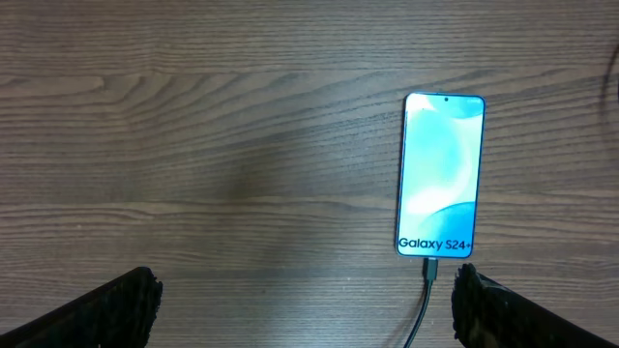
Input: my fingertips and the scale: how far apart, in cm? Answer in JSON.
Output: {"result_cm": null}
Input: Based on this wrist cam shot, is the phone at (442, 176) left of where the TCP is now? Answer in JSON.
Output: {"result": false}
